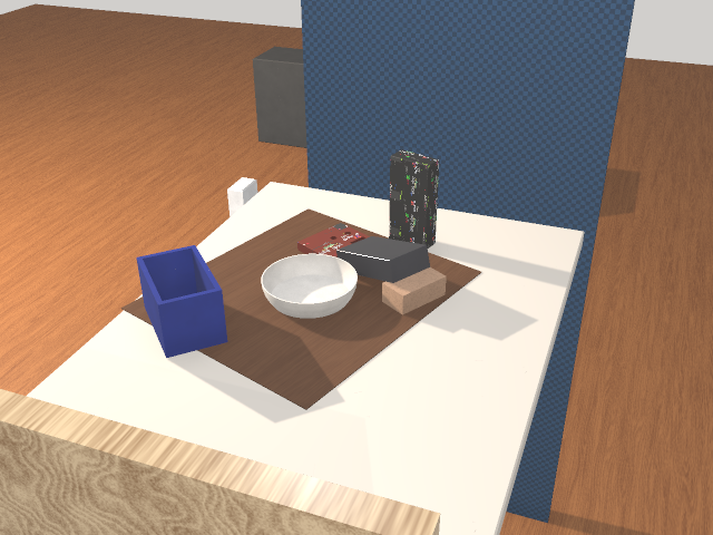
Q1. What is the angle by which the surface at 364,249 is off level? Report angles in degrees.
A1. 17

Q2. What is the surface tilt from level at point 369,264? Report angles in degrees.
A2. 90

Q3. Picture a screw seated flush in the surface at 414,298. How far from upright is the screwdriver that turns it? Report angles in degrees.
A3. 89

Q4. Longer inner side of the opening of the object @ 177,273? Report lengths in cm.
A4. 11.1

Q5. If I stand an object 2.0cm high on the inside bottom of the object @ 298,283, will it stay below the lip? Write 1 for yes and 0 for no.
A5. 1

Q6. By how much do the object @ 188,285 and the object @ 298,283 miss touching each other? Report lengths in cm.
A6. 6.9

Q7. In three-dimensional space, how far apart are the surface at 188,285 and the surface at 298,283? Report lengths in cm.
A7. 15.0

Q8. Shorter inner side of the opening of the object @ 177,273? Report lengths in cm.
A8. 6.5

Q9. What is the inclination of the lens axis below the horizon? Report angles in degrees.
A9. 31

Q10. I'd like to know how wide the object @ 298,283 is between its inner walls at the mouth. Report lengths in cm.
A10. 12.7

